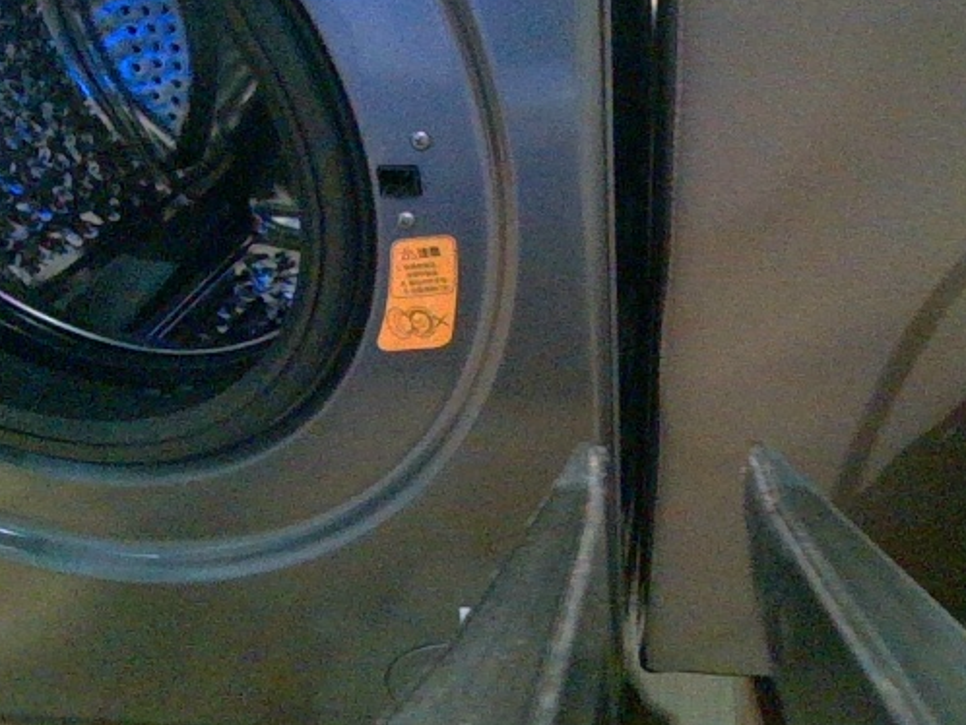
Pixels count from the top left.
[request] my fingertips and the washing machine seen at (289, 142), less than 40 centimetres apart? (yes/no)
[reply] Yes
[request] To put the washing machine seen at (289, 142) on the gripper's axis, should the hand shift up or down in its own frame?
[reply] Down
